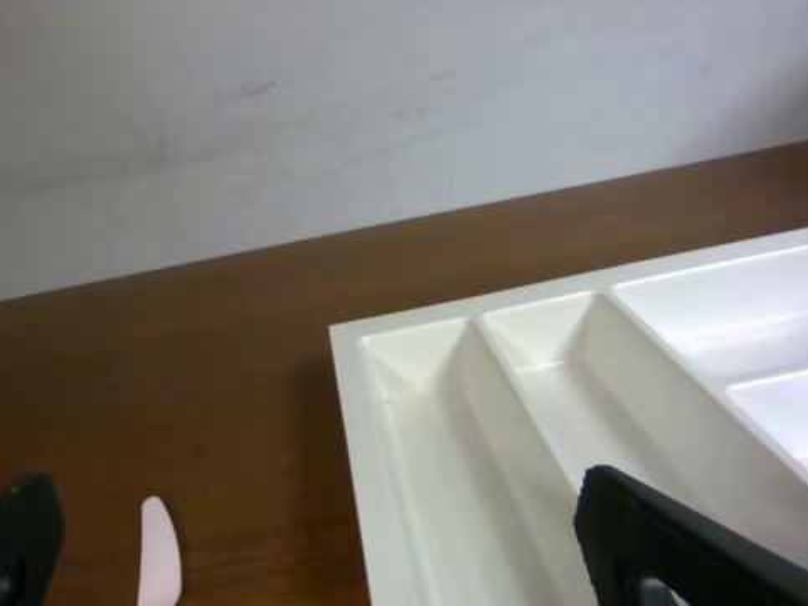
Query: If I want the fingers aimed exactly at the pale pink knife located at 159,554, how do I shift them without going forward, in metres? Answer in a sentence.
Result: It needs 0.088 metres to the left and 0.177 metres down.
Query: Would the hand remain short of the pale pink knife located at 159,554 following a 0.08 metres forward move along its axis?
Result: yes
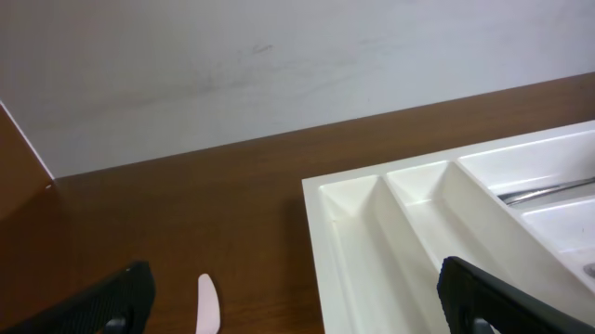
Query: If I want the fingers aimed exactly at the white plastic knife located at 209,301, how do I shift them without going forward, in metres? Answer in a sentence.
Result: It needs 0.087 metres to the left and 0.177 metres down.
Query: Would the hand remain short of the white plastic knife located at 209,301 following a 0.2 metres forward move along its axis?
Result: no
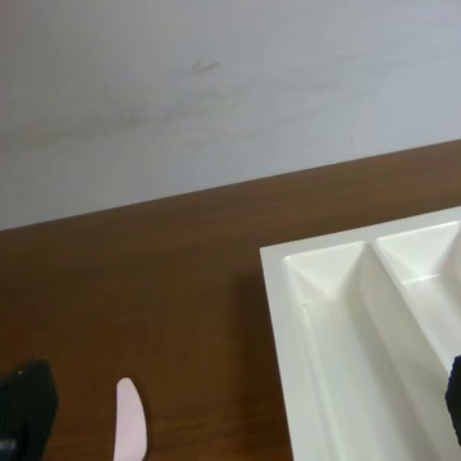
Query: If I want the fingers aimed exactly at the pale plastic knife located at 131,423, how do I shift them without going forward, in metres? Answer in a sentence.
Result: It needs 0.087 metres to the left and 0.177 metres down.
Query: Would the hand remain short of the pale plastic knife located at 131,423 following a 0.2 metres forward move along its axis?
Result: no
